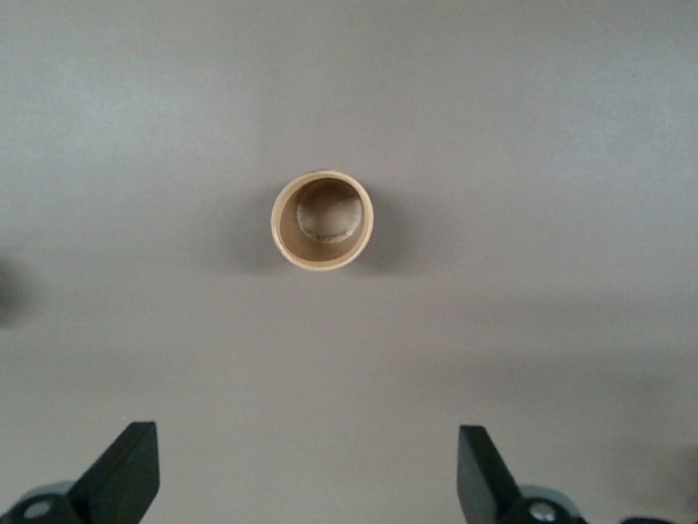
Find out if the spot at pixel (512,144) is farther than 0.3 meters from the camera
True or false?
True
Can you tell how far the spot at pixel (475,384) is from the camera in metres?
About 0.556 meters
Need depth of the spot at pixel (599,60) from the camera. Give it in metres.
About 0.501 meters
Please tell me the depth of the spot at pixel (61,310) as seen from the camera. Give it in metres.
About 0.546 meters
What's the z-distance of the spot at pixel (319,75) from the camera in metres?
About 0.505 meters
How far is the spot at pixel (606,41) from me, looking through this camera in metres?
About 0.498 meters
What distance separates the spot at pixel (641,407) from the camera in metres?
About 0.560 meters
